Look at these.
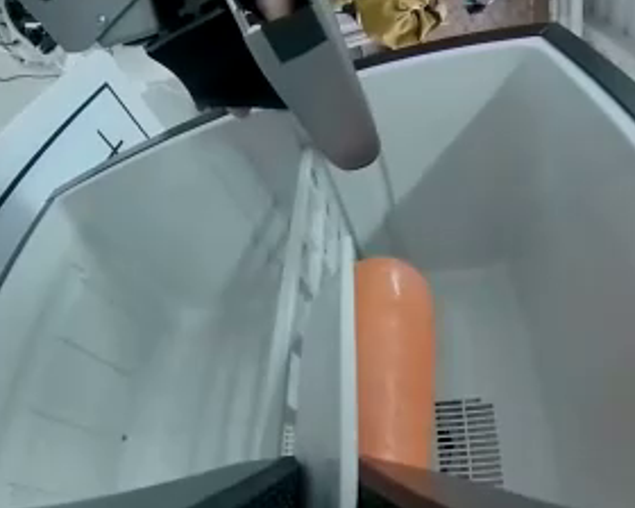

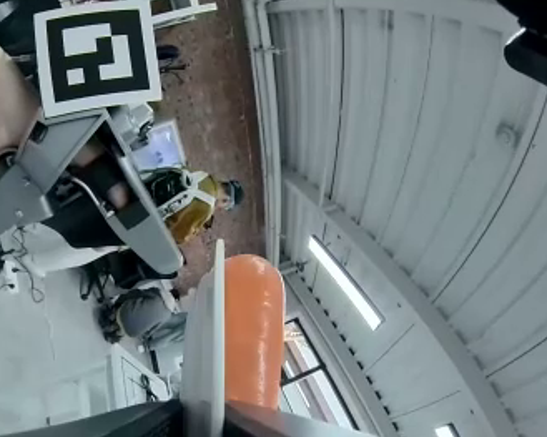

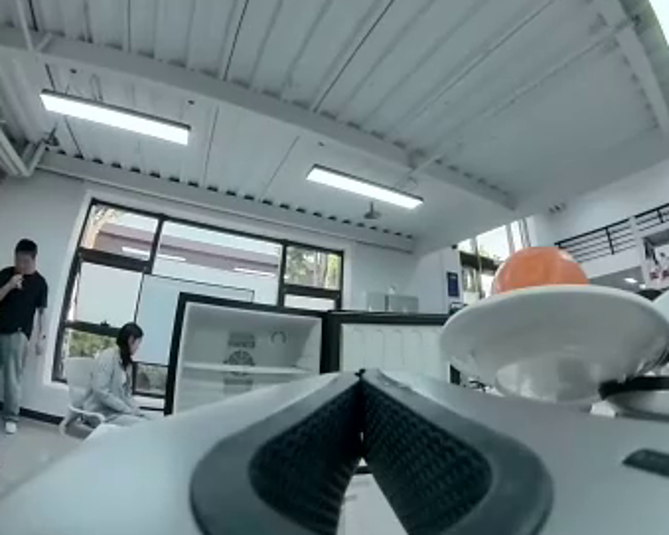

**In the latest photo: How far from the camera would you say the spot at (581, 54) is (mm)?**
1263 mm

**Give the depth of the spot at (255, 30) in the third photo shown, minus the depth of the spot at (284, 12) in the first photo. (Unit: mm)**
1336 mm

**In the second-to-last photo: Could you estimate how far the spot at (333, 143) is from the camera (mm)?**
2591 mm

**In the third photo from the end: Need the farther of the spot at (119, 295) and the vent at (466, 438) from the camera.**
the spot at (119, 295)

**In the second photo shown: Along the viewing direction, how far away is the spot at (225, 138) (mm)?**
2985 mm

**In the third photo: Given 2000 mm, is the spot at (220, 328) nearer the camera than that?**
yes

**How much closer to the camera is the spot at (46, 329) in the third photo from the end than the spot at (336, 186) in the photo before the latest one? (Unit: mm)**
2562 mm

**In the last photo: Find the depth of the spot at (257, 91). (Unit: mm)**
1922 mm

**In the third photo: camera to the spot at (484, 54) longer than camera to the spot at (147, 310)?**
no

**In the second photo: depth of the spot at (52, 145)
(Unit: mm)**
104 mm

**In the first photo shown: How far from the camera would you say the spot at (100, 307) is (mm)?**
310 mm

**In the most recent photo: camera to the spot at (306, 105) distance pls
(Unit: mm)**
2078 mm

